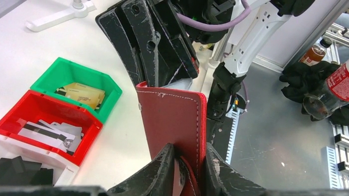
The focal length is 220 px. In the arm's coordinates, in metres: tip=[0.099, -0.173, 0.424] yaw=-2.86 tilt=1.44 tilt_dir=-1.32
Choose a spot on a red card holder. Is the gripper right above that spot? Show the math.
Red card holder: pixel (173, 117)
Going straight down, the gripper lands at: (188, 147)
Error right in the picture: about -0.014 m
Error up in the picture: about 0.010 m
Picture right, in the arm's axes = (cos(yaw), sin(yaw)) = (cos(-2.86), sin(-2.86)) = (-0.961, -0.278)
Picture up, in the arm's axes = (-sin(yaw), cos(yaw)) = (0.278, -0.961)
Move = error right * picture right + error up * picture up = -0.014 * (-0.961, -0.278) + 0.010 * (0.278, -0.961) = (0.016, -0.006) m
New position = tip + move = (0.099, -0.173) + (0.016, -0.006) = (0.115, -0.179) m
Length of the move = sqrt(0.016^2 + (-0.006)^2) = 0.017 m
Lined up (within 0.02 m)? 0.017 < 0.02, so yes
